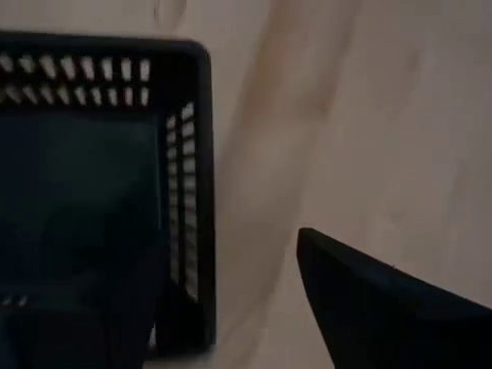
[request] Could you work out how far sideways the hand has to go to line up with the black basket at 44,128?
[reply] I'd say 8.6 cm to the left.
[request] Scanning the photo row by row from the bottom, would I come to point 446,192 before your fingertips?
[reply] No.
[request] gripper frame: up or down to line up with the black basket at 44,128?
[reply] Move up.
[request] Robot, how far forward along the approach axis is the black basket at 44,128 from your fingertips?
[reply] Roughly 5.8 cm.
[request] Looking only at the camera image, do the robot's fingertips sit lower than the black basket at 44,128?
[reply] Yes.
